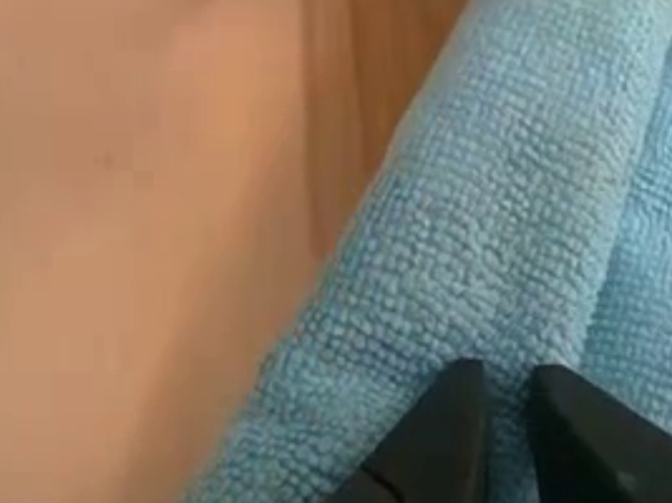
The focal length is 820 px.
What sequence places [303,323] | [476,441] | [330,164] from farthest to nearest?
[330,164] → [303,323] → [476,441]

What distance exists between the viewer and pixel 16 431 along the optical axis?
114mm

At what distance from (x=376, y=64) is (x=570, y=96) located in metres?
0.040

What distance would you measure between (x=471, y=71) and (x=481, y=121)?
1.0 cm

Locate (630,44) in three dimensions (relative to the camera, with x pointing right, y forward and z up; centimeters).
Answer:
(4.7, 12.6, 3.3)

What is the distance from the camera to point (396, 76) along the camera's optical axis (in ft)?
0.477

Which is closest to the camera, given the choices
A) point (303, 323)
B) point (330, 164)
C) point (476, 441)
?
point (476, 441)

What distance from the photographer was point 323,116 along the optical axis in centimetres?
14.1

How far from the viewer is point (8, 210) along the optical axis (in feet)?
0.433

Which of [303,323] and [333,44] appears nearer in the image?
[303,323]

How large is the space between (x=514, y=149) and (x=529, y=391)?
3.6cm

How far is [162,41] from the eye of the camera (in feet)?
0.492

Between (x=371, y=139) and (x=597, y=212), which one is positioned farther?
(x=371, y=139)

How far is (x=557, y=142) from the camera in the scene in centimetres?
11.7

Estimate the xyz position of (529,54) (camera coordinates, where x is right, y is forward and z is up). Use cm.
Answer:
(3.0, 12.4, 3.1)

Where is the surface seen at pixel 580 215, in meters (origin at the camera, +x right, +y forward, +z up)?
(0.034, 0.111, 0.005)

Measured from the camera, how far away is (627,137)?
4.67 inches

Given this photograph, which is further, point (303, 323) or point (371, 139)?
point (371, 139)

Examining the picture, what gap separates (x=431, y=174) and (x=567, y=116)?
23 mm

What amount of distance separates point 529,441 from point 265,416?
3.3cm

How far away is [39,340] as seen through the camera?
12.0 centimetres

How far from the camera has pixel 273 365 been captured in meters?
0.106

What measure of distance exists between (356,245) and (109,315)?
0.123 ft
